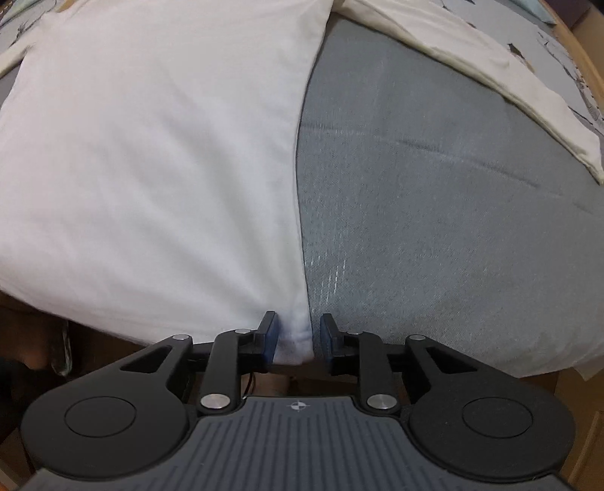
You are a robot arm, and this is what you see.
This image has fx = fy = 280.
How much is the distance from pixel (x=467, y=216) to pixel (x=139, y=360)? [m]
0.227 metres
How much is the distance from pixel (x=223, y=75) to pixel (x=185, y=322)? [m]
0.199 metres
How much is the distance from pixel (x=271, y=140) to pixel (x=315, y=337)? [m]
0.137 metres
